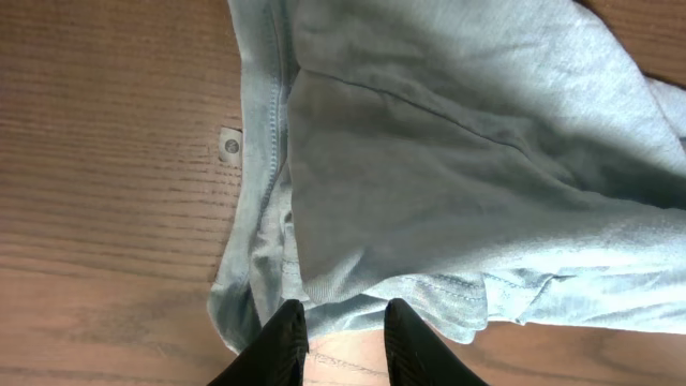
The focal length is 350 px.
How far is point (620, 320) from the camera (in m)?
0.222
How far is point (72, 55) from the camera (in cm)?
13.7
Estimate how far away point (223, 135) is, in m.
0.156
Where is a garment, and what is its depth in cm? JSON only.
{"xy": [465, 156], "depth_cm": 15.7}
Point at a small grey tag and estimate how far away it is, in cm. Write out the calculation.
Pixel: (229, 134)
Endpoints: (230, 129), (230, 165)
Apparent size = 165 - 129 = 36 px
Actual size ≈ 1.7 cm
Distance from the camera = focal length * actual size / apparent size = 350 * 1.7 / 36 = 16.5 cm
